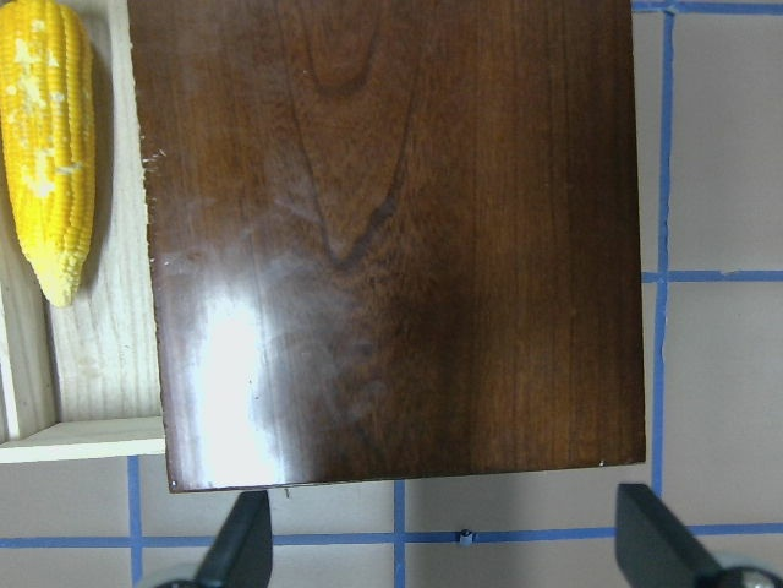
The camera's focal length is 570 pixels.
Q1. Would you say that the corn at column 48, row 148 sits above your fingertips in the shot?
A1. Yes.

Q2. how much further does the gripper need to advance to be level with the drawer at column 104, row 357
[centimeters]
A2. 23.0 cm.

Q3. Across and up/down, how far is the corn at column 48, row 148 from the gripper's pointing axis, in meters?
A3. Left 0.217 m, up 0.123 m.

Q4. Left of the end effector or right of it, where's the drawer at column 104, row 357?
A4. Left.

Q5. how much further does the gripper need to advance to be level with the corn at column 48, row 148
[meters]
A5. 0.184 m.

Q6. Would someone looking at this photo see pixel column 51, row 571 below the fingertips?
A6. Yes.

